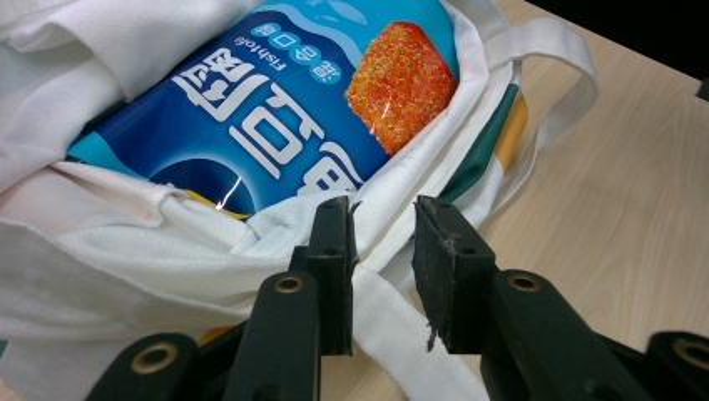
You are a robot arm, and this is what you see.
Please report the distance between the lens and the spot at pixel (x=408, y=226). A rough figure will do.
15 cm

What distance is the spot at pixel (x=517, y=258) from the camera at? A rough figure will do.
24 cm

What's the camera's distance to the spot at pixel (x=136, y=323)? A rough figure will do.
11 cm

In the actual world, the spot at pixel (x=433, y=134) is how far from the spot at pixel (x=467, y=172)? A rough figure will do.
3 cm

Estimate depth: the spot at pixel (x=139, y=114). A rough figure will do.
18 cm

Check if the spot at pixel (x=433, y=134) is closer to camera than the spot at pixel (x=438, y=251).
no

